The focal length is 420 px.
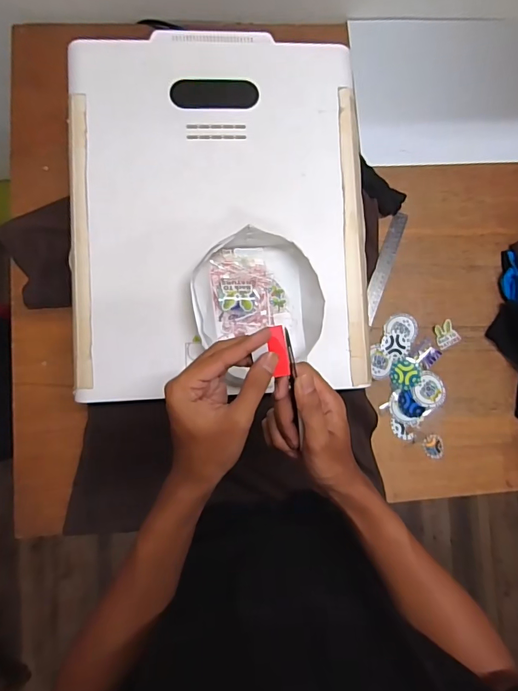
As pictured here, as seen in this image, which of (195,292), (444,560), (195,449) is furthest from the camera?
(444,560)

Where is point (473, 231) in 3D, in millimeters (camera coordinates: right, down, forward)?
(398, -210, 769)

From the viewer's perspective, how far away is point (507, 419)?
74.7 centimetres

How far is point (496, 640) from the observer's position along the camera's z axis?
1.247 ft

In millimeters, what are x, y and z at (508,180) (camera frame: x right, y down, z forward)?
(473, -312, 784)

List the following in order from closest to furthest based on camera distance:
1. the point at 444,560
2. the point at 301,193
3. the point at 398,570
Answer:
the point at 398,570, the point at 301,193, the point at 444,560

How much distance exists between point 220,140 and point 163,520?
1.645ft

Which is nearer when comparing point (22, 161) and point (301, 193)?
point (301, 193)

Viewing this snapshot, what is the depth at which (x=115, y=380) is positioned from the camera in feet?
1.886

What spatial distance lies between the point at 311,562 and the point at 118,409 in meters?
0.380

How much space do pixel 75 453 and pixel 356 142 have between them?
2.187ft

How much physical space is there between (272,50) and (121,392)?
532mm

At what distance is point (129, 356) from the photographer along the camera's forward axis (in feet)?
1.900

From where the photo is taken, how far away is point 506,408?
75.1cm

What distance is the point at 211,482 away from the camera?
360mm

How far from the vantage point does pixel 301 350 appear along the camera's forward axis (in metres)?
0.581

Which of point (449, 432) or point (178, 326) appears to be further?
point (449, 432)

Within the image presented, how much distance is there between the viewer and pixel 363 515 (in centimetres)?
40.1

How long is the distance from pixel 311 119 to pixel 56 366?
0.562m

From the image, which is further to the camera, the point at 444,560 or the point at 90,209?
the point at 444,560

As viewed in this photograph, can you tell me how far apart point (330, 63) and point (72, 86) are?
1.208 ft

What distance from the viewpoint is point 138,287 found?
0.590m

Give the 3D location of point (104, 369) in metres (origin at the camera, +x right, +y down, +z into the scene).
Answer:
(-0.204, 0.033, 0.575)
